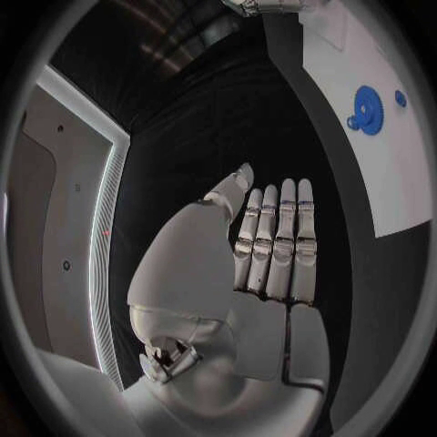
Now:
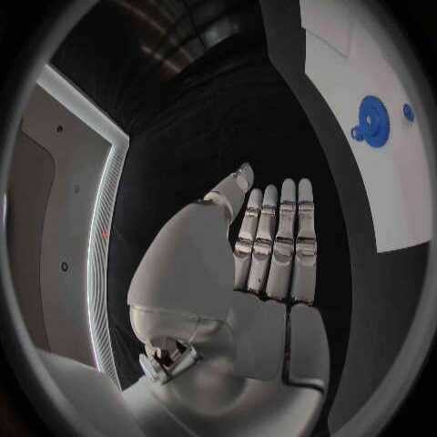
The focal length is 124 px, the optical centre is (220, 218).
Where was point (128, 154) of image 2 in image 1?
[129, 153]
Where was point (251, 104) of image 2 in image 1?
[251, 102]
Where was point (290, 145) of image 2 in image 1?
[290, 142]
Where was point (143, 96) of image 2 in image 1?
[143, 96]
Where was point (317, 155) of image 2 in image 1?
[316, 152]
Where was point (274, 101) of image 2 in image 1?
[274, 99]
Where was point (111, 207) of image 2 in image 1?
[112, 206]
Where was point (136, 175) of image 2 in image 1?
[136, 174]
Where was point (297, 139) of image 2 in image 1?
[296, 136]
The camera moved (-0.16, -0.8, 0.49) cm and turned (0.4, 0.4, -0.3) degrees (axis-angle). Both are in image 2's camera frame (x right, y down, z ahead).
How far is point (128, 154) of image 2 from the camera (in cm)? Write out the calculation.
In image 1: (129, 153)
Lens distortion: too large to triangulate
Depth by eye ≈ 129.2 cm
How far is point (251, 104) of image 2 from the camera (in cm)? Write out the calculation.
In image 1: (251, 102)
Lens distortion: too large to triangulate
Depth by eye ≈ 70.1 cm
